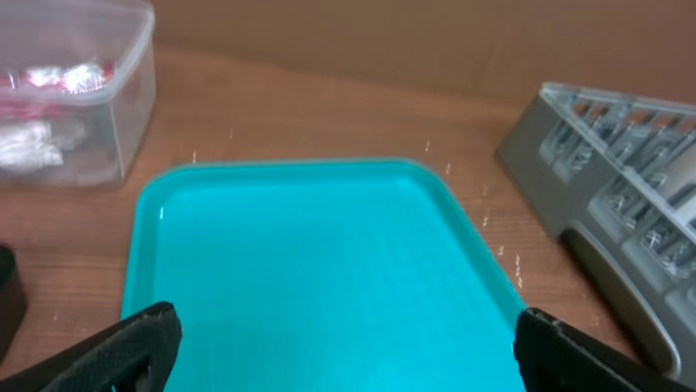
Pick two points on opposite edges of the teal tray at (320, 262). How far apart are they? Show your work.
Physical size ≈ 30.7 cm
Edge pixels: (127, 276), (505, 276)
Size in the image = 505 - 127 = 378 px
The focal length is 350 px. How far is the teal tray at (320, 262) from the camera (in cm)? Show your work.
Depth = focal length · physical size / size in the image = 350 · 30.7 / 378 = 28.4 cm
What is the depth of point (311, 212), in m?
0.345
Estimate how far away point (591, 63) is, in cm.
60.6
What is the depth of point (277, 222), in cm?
32.7
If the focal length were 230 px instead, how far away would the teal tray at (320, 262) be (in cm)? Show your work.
Depth = focal length · physical size / size in the image = 230 · 30.7 / 378 = 18.7 cm
